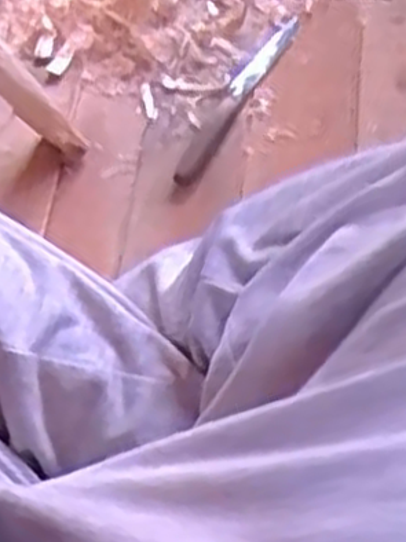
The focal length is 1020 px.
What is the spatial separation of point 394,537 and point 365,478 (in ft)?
0.105

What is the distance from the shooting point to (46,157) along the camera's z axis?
2.813ft

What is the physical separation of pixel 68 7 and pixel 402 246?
1.688 feet

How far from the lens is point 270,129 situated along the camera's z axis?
2.818ft

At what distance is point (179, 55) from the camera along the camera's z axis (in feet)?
2.949

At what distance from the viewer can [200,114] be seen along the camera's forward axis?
0.874 metres

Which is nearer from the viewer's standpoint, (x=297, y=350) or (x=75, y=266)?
(x=297, y=350)

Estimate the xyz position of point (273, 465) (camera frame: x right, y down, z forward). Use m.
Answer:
(0.032, 0.090, 0.462)

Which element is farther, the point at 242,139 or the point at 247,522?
the point at 242,139

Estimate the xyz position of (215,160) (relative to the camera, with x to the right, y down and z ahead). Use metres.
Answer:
(0.011, -0.089, 0.843)

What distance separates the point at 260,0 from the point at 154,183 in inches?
8.66

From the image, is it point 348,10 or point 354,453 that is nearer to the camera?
point 354,453

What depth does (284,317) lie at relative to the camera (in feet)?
1.769

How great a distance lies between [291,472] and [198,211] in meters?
0.395

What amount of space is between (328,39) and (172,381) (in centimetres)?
45.8

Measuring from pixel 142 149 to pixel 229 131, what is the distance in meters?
0.074

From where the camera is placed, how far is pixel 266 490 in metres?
0.454

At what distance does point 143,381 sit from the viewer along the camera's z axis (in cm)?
57.2

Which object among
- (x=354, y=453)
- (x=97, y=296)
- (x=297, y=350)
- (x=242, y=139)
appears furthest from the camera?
(x=242, y=139)

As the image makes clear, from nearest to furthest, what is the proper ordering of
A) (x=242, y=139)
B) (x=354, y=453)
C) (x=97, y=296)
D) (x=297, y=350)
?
(x=354, y=453)
(x=297, y=350)
(x=97, y=296)
(x=242, y=139)

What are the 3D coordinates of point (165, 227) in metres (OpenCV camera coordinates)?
(-0.029, -0.034, 0.823)

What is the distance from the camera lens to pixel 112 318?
0.580 m

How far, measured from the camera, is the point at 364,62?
89.9 cm
